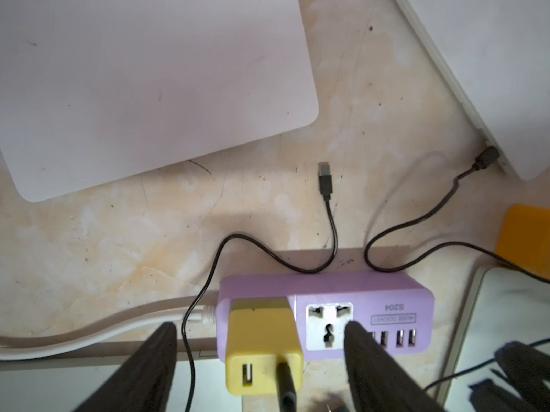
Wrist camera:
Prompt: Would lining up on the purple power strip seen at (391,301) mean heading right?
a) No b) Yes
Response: b)

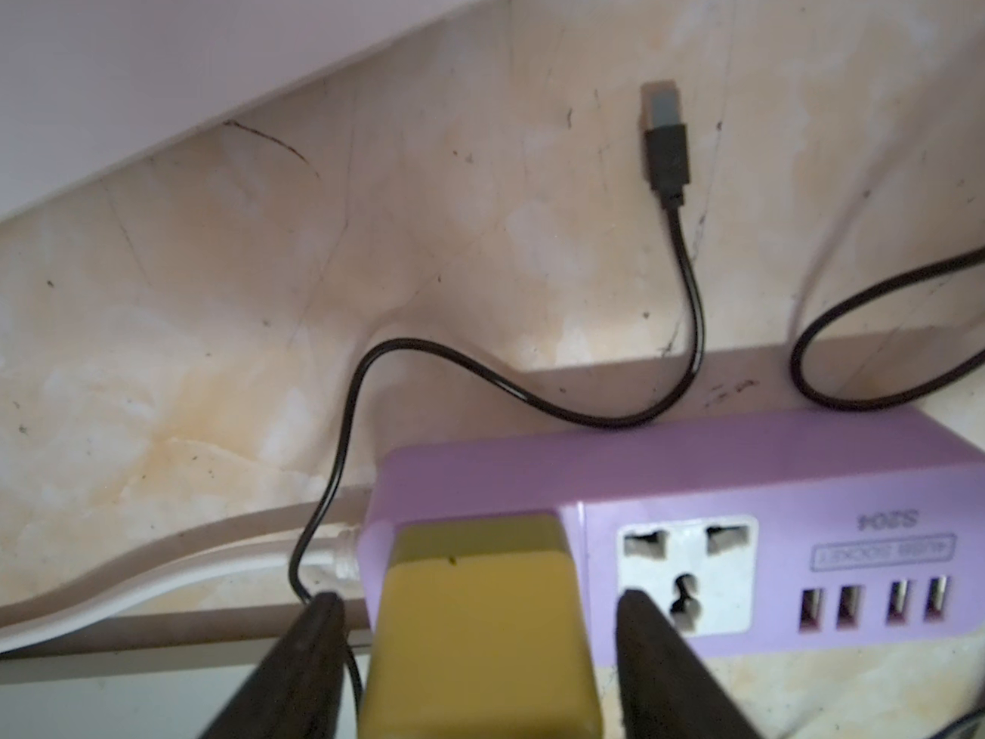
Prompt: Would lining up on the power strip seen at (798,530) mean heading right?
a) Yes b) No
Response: a)

